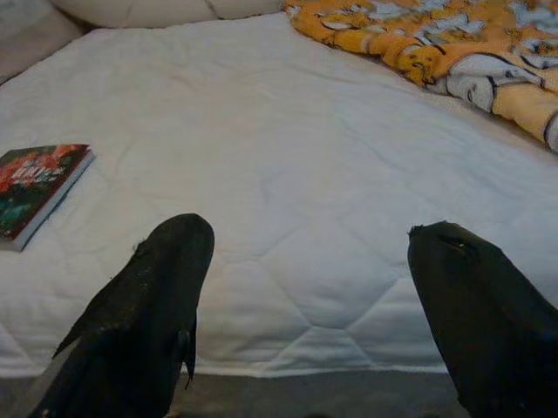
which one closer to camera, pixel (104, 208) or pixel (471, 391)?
pixel (471, 391)

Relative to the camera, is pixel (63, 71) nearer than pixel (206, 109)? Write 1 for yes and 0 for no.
0

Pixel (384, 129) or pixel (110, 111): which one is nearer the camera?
pixel (384, 129)

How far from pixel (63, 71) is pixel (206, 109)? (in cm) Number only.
48.1

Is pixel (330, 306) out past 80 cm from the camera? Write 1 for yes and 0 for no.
0

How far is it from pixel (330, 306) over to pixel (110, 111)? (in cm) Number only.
56.6

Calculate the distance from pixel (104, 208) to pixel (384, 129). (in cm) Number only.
41.8

